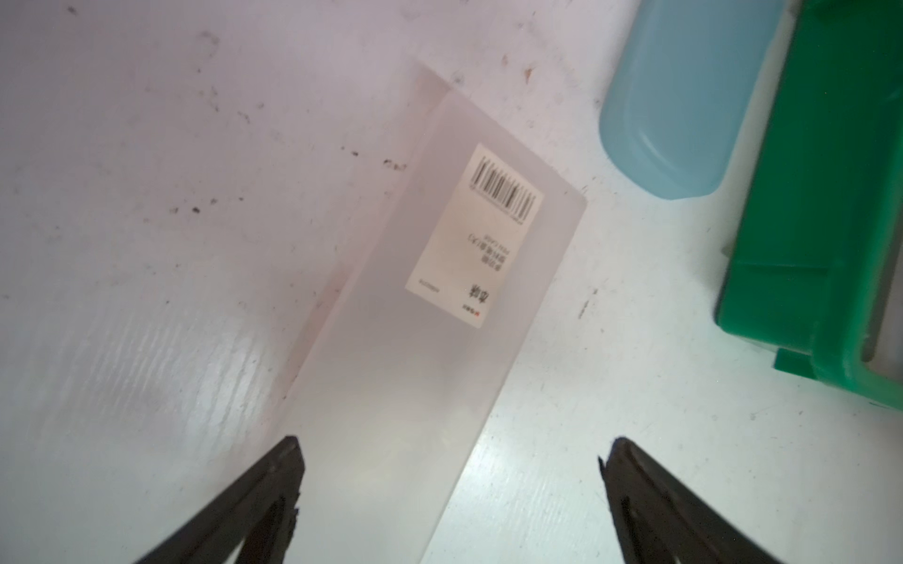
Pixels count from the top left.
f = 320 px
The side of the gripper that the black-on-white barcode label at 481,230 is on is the right.
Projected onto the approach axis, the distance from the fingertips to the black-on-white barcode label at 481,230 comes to 4.8 centimeters.
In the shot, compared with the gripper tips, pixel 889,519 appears lower.
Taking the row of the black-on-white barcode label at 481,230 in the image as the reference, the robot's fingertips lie below it.
